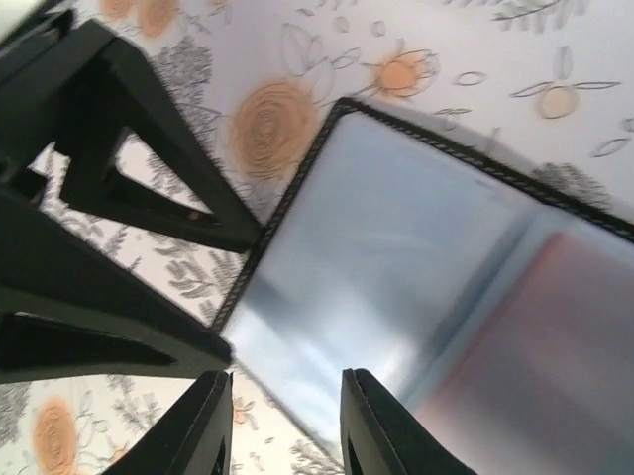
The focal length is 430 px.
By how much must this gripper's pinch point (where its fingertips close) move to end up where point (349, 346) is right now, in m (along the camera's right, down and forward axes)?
(0.016, -0.001, 0.039)

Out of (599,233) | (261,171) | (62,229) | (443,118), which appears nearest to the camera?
(62,229)

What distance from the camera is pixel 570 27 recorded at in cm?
12.5

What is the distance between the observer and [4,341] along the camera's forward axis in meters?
0.108

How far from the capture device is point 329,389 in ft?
0.449

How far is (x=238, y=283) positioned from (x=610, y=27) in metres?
0.138

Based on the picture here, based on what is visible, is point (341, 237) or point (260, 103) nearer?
point (341, 237)

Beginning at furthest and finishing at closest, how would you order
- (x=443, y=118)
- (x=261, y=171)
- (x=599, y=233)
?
1. (x=261, y=171)
2. (x=443, y=118)
3. (x=599, y=233)

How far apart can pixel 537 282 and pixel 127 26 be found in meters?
0.232

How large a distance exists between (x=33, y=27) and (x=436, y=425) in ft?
0.511

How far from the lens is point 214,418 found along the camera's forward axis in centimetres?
7.7

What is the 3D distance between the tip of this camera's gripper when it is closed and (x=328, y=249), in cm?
5.7

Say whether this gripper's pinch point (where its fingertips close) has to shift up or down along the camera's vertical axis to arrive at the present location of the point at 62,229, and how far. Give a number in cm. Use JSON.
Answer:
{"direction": "up", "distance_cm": 3.7}

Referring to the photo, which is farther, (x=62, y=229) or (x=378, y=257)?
(x=378, y=257)

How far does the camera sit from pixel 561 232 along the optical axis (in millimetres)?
116

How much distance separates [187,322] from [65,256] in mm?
35

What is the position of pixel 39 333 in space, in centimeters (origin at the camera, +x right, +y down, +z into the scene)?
(-7.8, 2.7, 11.2)

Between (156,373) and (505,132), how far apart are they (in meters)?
0.125

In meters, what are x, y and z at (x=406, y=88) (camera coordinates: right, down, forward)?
(0.030, -0.050, 0.146)

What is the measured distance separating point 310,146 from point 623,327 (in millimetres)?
107

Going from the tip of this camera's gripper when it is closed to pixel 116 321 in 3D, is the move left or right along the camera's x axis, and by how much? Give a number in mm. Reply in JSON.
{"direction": "left", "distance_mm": 41}

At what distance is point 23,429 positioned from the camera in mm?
225

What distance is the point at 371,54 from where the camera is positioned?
0.503 ft

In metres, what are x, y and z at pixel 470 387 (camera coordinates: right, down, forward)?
(0.041, 0.040, 0.117)

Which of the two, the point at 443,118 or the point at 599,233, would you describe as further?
the point at 443,118

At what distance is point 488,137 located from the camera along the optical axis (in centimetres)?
13.2

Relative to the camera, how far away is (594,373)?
10.5 cm
